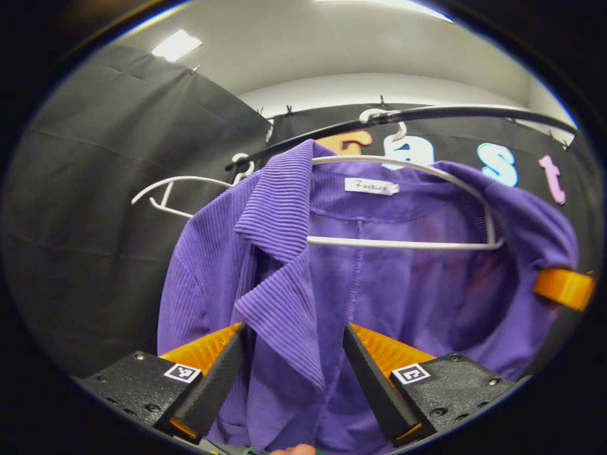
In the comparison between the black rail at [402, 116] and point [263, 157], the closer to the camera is the black rail at [402, 116].
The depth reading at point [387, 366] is 7.5 cm.
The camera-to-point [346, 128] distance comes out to 24.8 cm.
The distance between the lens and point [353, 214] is 21.7 cm.
